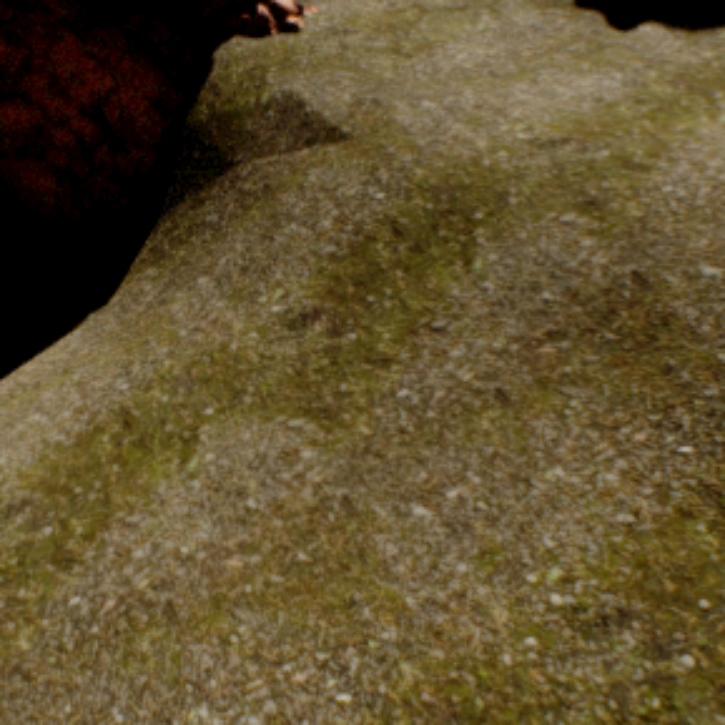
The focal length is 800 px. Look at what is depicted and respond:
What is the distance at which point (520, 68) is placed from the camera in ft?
30.7

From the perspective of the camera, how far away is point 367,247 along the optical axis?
750 cm

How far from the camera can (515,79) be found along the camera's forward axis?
9.23 m

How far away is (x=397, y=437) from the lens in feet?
21.2

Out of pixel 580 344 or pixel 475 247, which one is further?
pixel 475 247

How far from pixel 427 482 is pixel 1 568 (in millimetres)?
3327

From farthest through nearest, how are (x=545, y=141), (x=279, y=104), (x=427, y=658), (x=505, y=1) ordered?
1. (x=505, y=1)
2. (x=279, y=104)
3. (x=545, y=141)
4. (x=427, y=658)

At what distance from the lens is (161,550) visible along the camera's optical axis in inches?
230

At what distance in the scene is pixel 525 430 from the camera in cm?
645

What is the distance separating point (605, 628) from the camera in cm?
562

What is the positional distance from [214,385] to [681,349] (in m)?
3.64

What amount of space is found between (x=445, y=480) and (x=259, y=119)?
4.69 meters

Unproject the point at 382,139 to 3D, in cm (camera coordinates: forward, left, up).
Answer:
(819, -15, 226)

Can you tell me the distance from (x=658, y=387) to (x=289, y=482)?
2850 mm

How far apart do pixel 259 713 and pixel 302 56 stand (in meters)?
7.19

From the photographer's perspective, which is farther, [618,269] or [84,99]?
[84,99]

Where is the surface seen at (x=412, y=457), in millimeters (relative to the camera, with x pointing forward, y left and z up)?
(6374, -326, -716)

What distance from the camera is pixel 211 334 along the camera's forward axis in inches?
286

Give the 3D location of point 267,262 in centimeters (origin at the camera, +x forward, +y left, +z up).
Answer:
(764, 95, 97)

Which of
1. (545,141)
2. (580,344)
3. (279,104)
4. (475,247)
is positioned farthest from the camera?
(279,104)

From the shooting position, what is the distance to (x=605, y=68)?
9.28 meters

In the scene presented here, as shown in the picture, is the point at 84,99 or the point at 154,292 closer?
the point at 154,292

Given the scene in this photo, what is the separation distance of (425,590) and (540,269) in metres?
2.96
